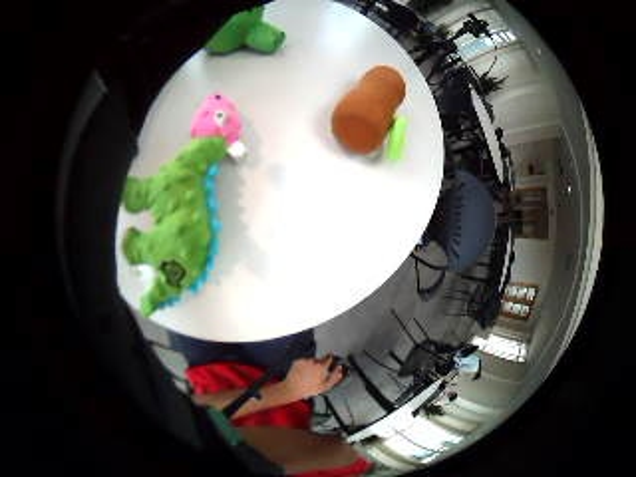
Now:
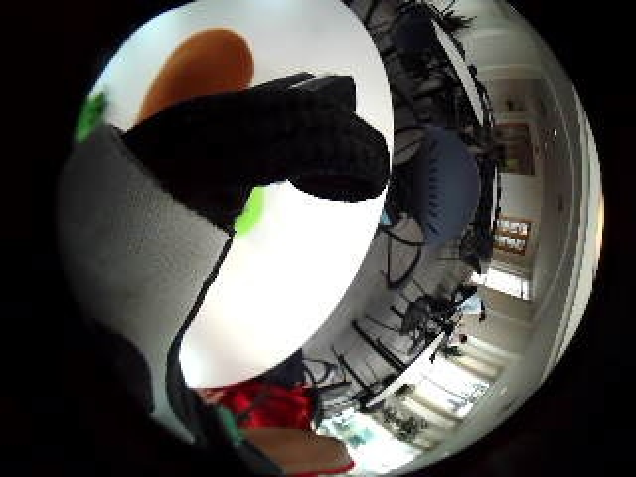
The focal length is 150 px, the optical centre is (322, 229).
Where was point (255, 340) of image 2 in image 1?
[349, 263]
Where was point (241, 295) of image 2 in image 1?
[360, 214]
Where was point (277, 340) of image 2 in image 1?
[364, 271]
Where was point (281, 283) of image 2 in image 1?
[384, 217]
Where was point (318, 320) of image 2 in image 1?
[394, 264]
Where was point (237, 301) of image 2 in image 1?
[356, 218]
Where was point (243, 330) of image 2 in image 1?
[346, 248]
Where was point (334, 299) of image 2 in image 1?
[407, 249]
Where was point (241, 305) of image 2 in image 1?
[356, 222]
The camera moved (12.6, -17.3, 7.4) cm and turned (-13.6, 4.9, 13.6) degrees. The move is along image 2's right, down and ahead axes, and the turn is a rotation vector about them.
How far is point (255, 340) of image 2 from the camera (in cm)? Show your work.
In image 1: (349, 263)
Lens distortion: too large to triangulate
Depth by eye ≈ 17.4 cm
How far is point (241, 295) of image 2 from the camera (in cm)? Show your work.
In image 1: (360, 214)
Lens distortion: too large to triangulate
Depth by eye ≈ 16.0 cm
